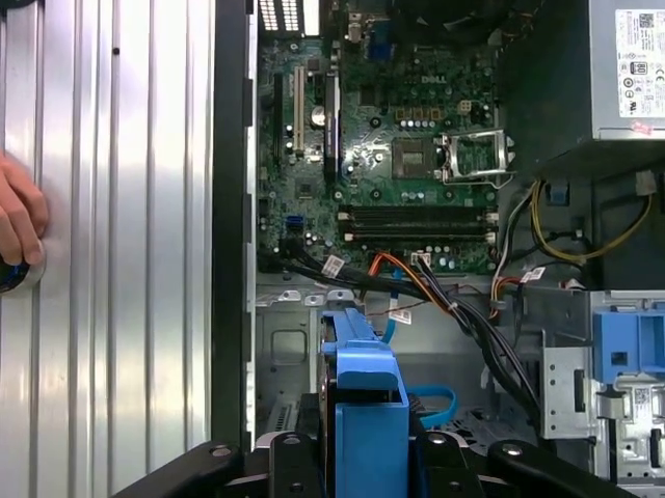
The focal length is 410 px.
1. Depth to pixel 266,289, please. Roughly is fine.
416 millimetres
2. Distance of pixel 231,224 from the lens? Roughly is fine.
259 millimetres
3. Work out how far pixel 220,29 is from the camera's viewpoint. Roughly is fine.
264 millimetres
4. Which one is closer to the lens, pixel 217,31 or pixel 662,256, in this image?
Pixel 217,31
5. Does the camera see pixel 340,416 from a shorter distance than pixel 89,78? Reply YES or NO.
YES
